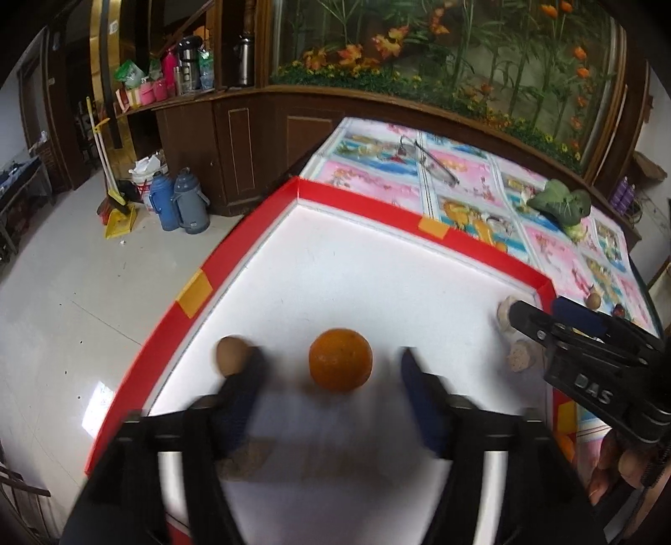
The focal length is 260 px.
Q1. The surface at (373, 487) — depth?
a: 94mm
b: 468mm
c: 274mm
d: 161mm
A1. a

Q2. What is the depth value of the surface at (196, 184)?
a: 1103mm
b: 629mm
A2. a

Q3. Tell me the distance from the viewpoint to the surface at (507, 377).
a: 137mm
b: 288mm
c: 1270mm
d: 605mm
A3. a

Q4. Which one is less deep in the scene, the surface at (548, 281) or the surface at (386, 487)?
a: the surface at (548, 281)
b: the surface at (386, 487)
A4. b

Q5. Distance of the surface at (407, 134) from the lens?
a: 213mm
b: 393mm
c: 1344mm
d: 727mm
A5. b

Q6. Tell me how far into the scene the surface at (402, 281) sits, measured from the camera.
a: 294mm
b: 178mm
c: 108mm
A6. b

